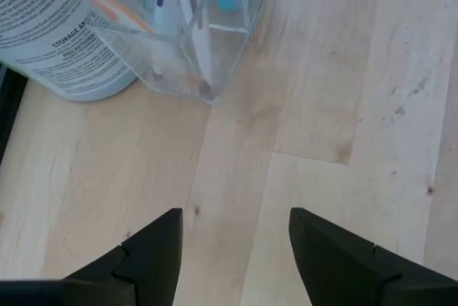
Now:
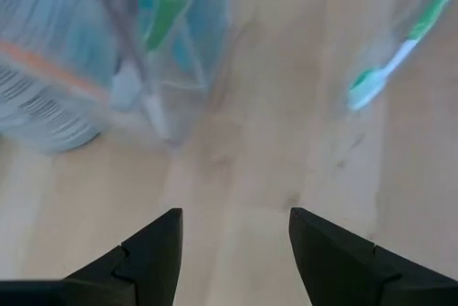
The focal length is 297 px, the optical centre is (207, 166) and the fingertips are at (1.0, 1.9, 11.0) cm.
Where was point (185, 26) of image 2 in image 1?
out of view
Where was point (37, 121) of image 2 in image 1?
[71, 63]
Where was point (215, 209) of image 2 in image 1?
[256, 163]
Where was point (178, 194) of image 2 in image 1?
[215, 147]
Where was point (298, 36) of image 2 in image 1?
out of view
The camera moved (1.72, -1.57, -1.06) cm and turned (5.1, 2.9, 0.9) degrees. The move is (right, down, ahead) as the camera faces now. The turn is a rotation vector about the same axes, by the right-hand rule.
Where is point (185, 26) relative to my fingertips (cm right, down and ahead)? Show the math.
Same point in image 1: out of view, so can't triangulate
Depth by eye ≈ 17.9 cm
Right of the camera = (x - centre x) · depth / focal length = (185 - 207) · 17.9 / 297 = -1.3 cm
Down from the camera = (y - centre y) · depth / focal length = (26 - 166) · 17.9 / 297 = -8.4 cm
Offset = (right, down, depth) - fingertips = (-1.3, -8.4, 17.9) - (1.0, 1.9, 11.0) = (-2.3, -10.3, 6.9) cm
Between the fingers? no
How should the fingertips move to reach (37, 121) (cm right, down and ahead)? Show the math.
Same point in image 1: (71, 63)
Lens distortion: small
With the camera's turn undone = (71, 63) rotated by (-5.1, -2.9, -0.9) degrees = (55, 92)
Parallax in y = 92 - 121 = -29 px
Pixels from centre = 92 - 166 = -74 px
Depth = (focal length · move down - pixels from centre · move ahead) / parallax = (297 · (-1.57) - (-74) · (-1.06)) / (-29) = (-466.29 - 78.44) / (-29) = -544.73 / (-29) = 18.8 cm
Right of the camera = (x - centre x) · depth / focal length = (37 - 207) · 18.8 / 297 = -10.8 cm
Down from the camera = (y - centre y) · depth / focal length = (121 - 166) · 18.8 / 297 = -2.8 cm
Offset = (right, down, depth) - fingertips = (-10.8, -2.8, 18.8) - (1.0, 1.9, 11.0) = (-11.8, -4.7, 7.8) cm
Between the fingers? no
